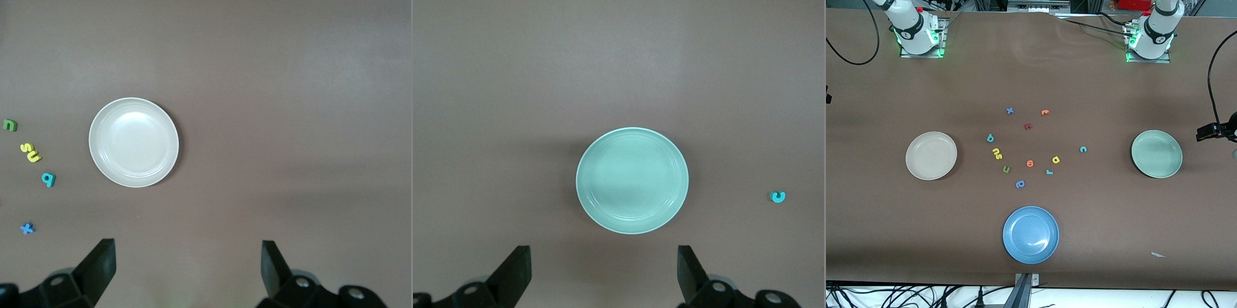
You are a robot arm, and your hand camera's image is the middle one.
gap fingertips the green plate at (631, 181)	297 mm
